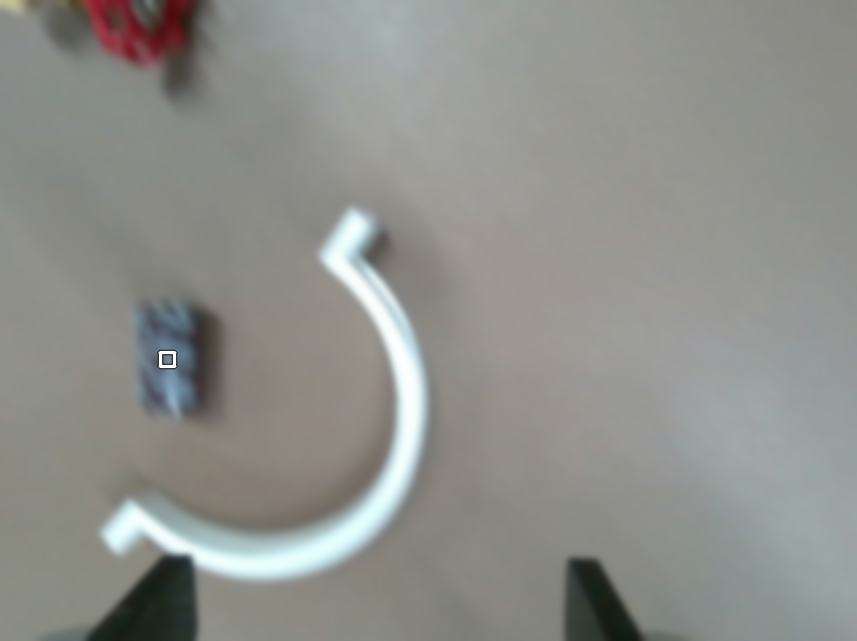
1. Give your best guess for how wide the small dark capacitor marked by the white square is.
2.7 cm
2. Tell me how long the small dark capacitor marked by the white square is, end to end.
5.1 cm
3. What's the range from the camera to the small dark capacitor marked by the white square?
27.3 cm
